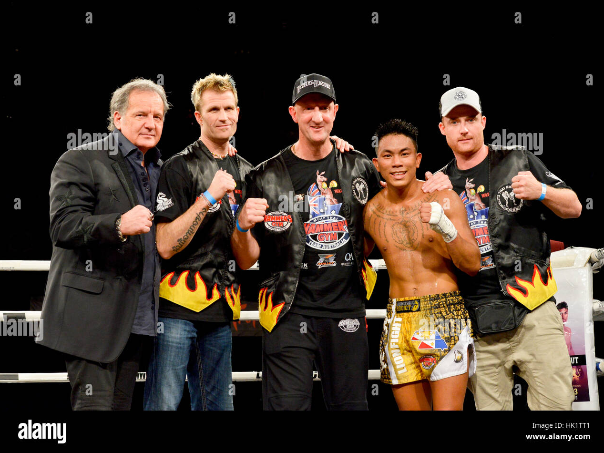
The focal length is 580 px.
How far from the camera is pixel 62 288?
191 centimetres

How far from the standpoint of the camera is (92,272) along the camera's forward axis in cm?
194

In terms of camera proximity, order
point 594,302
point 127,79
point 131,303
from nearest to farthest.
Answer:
point 131,303 → point 594,302 → point 127,79

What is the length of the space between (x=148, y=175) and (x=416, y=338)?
44.8 inches

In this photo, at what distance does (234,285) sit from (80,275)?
0.55 m

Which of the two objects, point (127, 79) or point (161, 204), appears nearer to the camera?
point (161, 204)

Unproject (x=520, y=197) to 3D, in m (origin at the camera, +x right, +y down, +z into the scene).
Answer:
(0.78, -0.10, 2.07)

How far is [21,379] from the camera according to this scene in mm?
2377

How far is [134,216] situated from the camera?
184 centimetres

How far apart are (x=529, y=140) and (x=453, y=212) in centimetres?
177

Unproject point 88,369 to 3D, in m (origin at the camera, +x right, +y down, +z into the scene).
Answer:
(-0.69, 0.46, 1.89)

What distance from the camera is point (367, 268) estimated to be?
2206mm

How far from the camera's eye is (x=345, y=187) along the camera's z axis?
2.18 m

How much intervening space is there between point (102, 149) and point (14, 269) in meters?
0.80

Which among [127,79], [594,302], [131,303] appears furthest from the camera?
[127,79]

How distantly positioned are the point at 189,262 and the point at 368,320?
2952mm

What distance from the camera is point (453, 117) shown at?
2.29 metres

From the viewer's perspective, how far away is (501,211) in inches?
86.9

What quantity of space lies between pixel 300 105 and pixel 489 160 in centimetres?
77

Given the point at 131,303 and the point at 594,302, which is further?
the point at 594,302

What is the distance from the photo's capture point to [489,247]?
7.25 ft

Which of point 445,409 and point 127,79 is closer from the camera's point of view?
point 445,409

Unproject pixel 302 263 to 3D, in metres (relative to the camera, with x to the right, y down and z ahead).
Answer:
(0.00, 0.14, 2.12)
